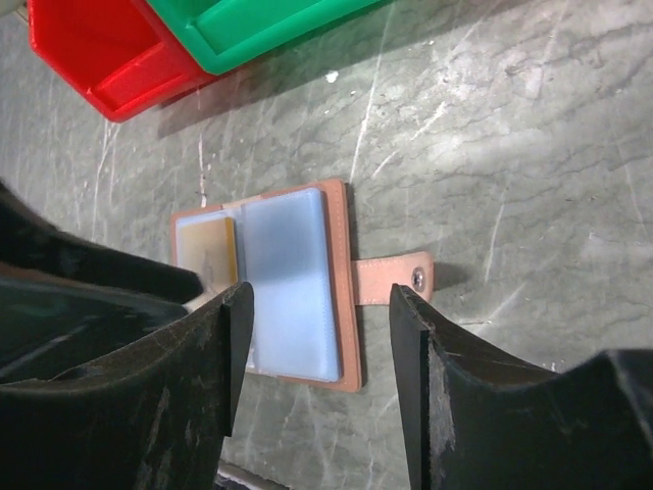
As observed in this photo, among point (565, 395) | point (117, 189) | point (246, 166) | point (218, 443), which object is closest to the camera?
point (565, 395)

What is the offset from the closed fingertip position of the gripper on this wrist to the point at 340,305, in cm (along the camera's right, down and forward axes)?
(0.9, 1.2, 6.9)

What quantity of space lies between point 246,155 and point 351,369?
140 mm

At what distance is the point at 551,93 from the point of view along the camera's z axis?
0.517 feet

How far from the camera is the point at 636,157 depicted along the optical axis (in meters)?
0.141

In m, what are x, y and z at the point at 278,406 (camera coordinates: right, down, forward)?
(-0.028, 0.094, 0.258)

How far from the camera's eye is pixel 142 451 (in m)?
0.076

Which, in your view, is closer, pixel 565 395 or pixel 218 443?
pixel 565 395

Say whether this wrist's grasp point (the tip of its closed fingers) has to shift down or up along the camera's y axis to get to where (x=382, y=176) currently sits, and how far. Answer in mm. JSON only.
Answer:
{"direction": "up", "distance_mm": 50}

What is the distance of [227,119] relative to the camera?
0.921ft

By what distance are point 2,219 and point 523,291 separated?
0.237 metres

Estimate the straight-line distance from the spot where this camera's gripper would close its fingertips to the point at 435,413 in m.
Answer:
0.061

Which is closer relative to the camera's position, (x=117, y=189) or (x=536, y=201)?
(x=536, y=201)

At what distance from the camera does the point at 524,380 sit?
69mm

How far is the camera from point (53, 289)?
0.535 ft

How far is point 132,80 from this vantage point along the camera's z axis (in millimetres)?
273

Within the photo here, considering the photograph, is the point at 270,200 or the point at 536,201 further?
the point at 270,200

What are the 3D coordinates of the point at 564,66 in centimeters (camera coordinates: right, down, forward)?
(8.5, -6.3, 15.4)

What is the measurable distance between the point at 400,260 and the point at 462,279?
0.096ft

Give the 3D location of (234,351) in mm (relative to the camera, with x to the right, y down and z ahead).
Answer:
(-29, 33, 138)

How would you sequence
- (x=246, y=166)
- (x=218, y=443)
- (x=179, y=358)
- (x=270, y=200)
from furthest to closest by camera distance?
(x=246, y=166), (x=270, y=200), (x=218, y=443), (x=179, y=358)

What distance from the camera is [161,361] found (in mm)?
85

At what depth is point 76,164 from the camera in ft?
1.446

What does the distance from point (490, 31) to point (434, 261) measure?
0.095m

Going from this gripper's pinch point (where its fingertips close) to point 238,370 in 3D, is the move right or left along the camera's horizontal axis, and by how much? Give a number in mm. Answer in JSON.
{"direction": "left", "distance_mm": 27}

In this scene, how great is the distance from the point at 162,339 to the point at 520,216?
0.133 metres

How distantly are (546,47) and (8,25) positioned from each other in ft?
2.204
